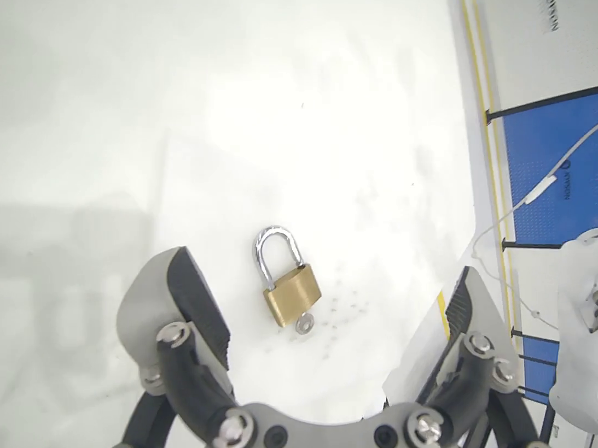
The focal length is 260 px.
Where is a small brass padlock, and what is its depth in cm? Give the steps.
Location: (290, 296)
Opposite edges: (264, 229), (302, 315)
Apparent size = √((302 - 264)² + (315 - 229)²) = 94 px
Real size ≈ 7.6 cm
Depth = focal length · real size / apparent size = 260 · 7.6 / 94 = 21.0 cm
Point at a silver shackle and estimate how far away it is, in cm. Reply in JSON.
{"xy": [276, 230], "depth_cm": 20.4}
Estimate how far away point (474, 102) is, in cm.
225.4
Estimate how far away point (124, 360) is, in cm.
14.2
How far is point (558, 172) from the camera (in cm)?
213.8
